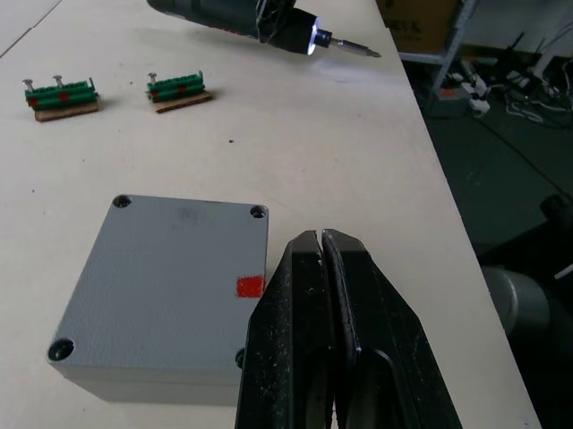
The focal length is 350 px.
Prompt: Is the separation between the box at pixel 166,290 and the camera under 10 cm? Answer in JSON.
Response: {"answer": false}

